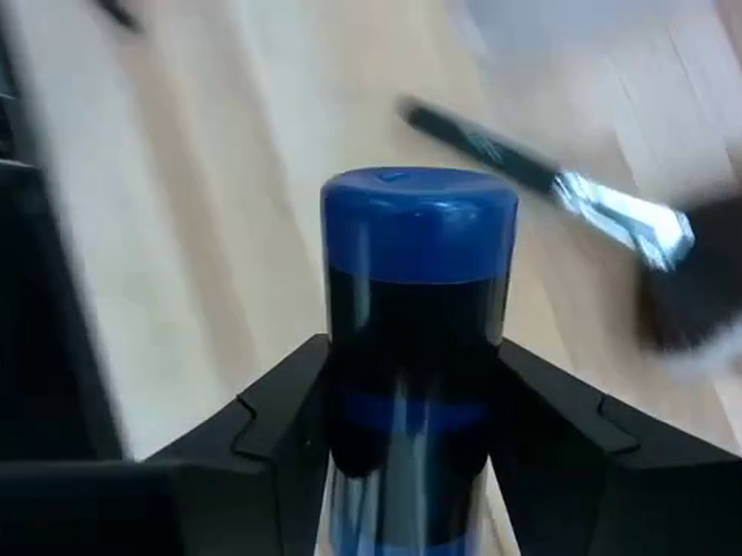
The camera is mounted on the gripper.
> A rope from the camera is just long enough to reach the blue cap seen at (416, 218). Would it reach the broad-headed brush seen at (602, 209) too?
No.
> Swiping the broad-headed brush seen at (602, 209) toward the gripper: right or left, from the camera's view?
Left.
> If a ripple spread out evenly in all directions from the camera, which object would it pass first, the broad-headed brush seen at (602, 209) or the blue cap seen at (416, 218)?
The blue cap.
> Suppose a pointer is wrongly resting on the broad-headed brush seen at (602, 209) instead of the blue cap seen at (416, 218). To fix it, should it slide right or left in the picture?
Left.
